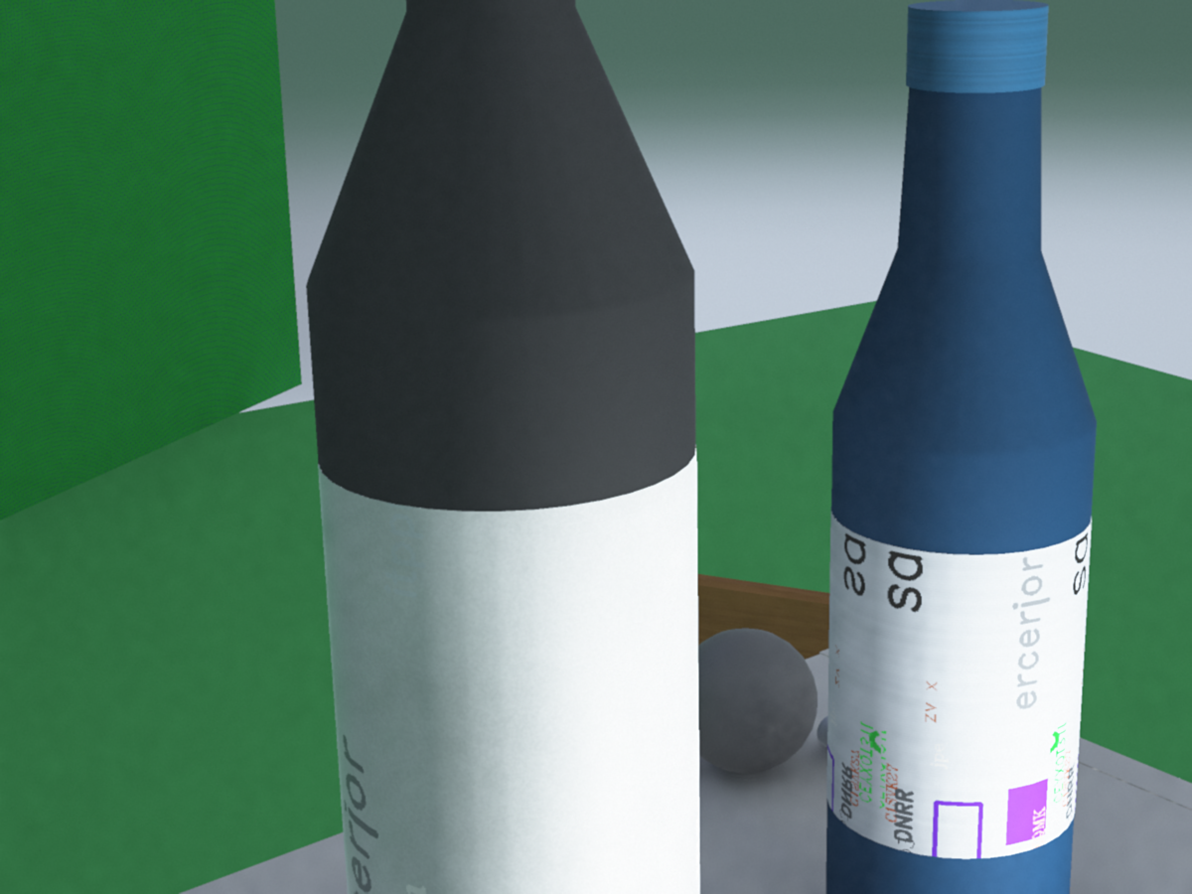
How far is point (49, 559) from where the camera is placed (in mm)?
4491

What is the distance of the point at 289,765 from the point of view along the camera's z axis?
3453mm

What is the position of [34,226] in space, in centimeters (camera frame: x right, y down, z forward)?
(-138.7, -54.3, 476.2)

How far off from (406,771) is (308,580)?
157.58 inches

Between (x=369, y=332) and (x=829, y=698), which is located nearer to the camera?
(x=369, y=332)

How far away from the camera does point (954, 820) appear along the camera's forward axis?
1.458ft

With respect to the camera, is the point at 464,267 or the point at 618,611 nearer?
the point at 464,267

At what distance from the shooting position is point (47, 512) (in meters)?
4.818

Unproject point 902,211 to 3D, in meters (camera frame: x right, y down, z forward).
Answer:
(0.068, -0.053, 0.430)

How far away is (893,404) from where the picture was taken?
426 millimetres

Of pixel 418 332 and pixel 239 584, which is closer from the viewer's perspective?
pixel 418 332

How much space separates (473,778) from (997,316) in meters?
0.152

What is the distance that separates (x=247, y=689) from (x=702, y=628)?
6.539 feet

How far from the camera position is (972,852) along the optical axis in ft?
1.465

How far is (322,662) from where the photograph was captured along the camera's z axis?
388.9cm

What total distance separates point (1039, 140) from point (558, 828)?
7.14 inches

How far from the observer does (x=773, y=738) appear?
55.7 centimetres

